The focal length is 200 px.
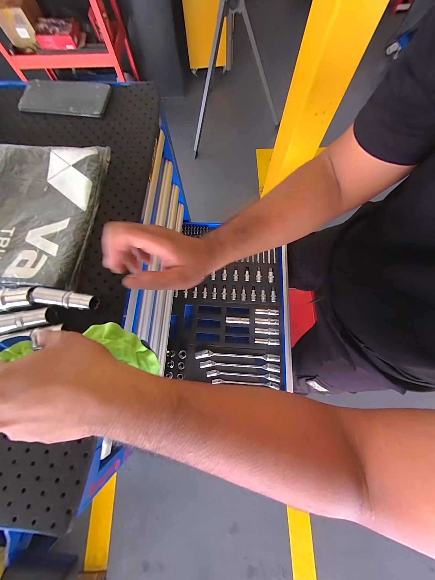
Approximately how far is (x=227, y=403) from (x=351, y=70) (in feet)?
3.304

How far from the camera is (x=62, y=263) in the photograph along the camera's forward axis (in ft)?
0.897

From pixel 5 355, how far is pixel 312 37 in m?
1.212

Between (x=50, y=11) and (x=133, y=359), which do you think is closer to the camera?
(x=133, y=359)

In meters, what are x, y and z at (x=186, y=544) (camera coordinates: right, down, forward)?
(-0.156, 1.290, 1.020)

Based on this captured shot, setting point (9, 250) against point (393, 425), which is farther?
point (9, 250)

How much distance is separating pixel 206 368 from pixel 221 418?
470 millimetres

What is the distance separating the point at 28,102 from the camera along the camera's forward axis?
0.381 m

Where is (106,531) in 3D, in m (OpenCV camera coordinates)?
(-0.555, 1.200, 1.002)

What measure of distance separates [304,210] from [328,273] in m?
0.262

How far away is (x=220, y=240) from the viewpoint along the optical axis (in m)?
0.276

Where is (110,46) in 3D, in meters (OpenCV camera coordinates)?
(-0.680, -1.552, 1.280)

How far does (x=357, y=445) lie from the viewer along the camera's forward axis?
0.178m

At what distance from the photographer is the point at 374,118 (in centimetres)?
21.8

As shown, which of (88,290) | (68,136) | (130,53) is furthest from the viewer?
(130,53)

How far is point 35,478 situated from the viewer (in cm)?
21.5

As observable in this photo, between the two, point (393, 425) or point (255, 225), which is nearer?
point (393, 425)

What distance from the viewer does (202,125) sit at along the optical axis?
1.438 m

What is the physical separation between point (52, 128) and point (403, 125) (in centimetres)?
53.7

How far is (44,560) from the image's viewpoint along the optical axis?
0.235 m

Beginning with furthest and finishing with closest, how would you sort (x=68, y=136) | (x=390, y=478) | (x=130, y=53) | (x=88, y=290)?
(x=130, y=53) > (x=68, y=136) > (x=88, y=290) > (x=390, y=478)

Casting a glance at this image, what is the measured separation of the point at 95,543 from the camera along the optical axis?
3.164 ft

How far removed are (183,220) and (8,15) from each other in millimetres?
1816
